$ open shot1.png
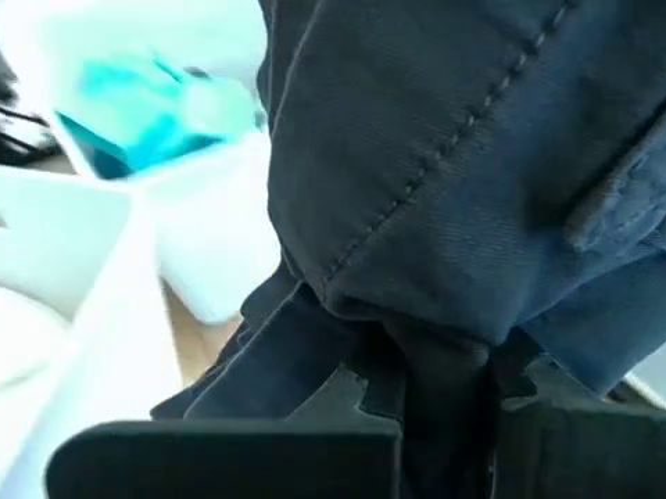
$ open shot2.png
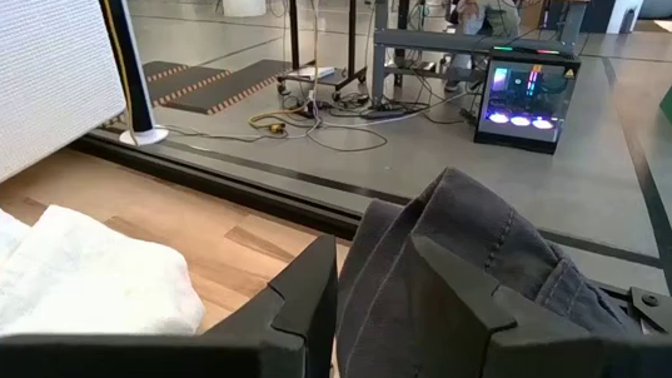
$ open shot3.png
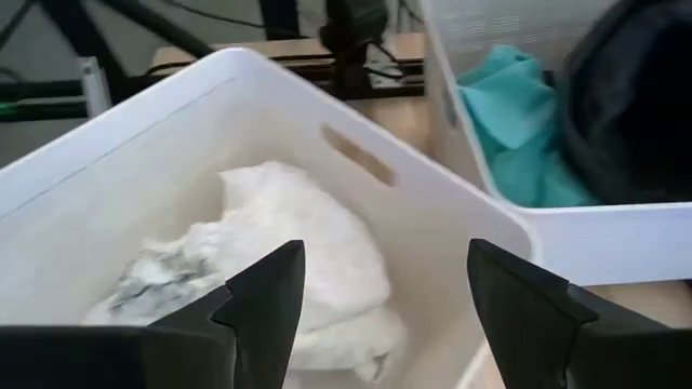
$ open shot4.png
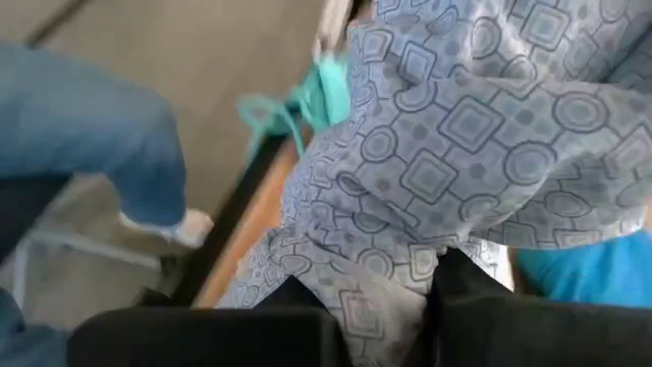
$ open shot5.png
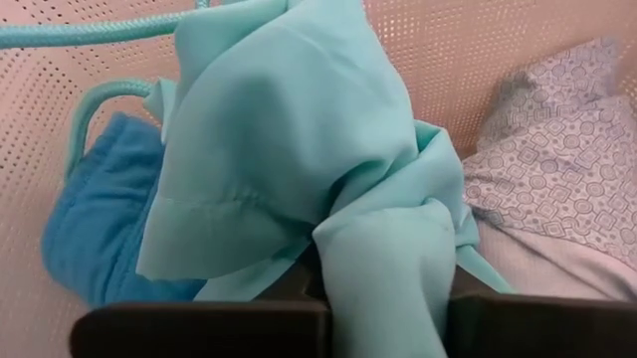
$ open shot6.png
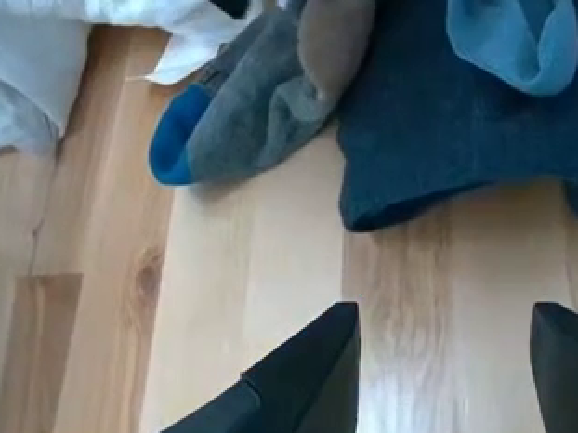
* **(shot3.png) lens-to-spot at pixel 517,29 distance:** 43.0 cm
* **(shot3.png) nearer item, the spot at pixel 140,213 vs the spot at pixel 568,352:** The spot at pixel 568,352
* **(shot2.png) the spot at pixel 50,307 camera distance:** 19.1 cm
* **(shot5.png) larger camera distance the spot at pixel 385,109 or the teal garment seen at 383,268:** The spot at pixel 385,109
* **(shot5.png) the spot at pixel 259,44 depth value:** 8.4 cm
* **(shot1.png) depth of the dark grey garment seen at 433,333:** 8.2 cm
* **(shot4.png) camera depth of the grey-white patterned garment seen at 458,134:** 6.8 cm
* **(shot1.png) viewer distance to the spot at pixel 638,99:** 6.5 cm
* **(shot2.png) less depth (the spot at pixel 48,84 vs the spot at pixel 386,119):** The spot at pixel 48,84
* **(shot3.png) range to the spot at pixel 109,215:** 30.8 cm
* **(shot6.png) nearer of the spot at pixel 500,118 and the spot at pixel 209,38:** The spot at pixel 500,118
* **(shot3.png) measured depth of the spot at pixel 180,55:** 64.9 cm
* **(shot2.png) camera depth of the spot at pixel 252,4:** 524.9 cm
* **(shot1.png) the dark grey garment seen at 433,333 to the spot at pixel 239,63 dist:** 61.8 cm
